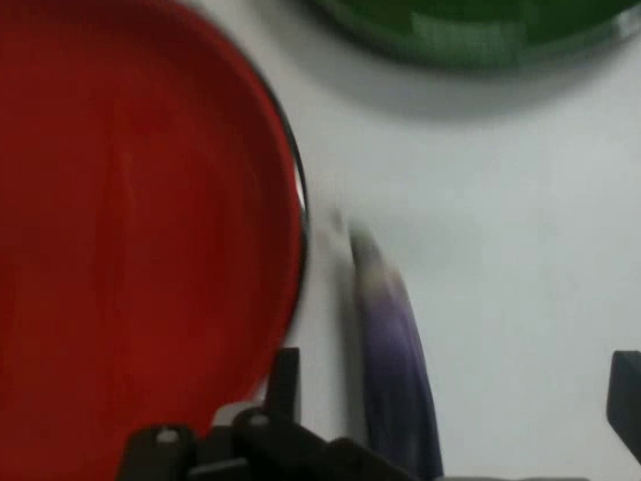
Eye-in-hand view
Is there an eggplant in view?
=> yes
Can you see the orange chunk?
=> no
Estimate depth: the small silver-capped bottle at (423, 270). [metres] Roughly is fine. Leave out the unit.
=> no small silver-capped bottle in view
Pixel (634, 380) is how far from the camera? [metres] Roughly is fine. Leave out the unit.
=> 0.15
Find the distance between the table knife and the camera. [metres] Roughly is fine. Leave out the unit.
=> no table knife in this image
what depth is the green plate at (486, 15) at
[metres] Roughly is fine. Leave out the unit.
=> 0.33
